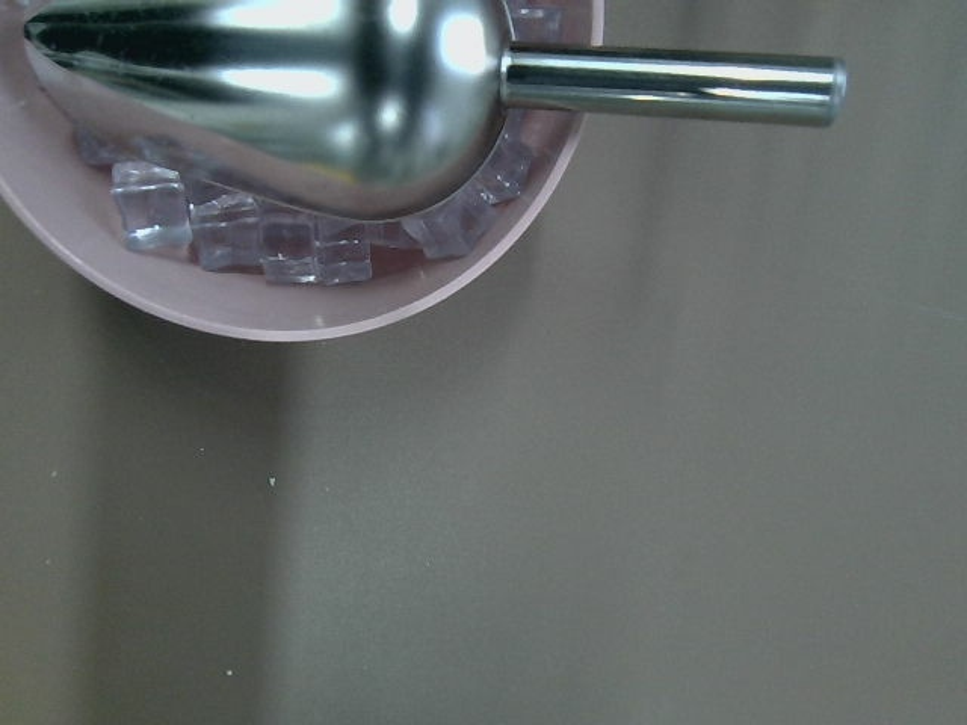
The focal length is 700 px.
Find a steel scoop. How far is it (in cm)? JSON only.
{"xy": [357, 109], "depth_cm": 20.7}
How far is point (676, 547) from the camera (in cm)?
34.8
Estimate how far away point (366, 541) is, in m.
0.337
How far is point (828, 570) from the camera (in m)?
0.356
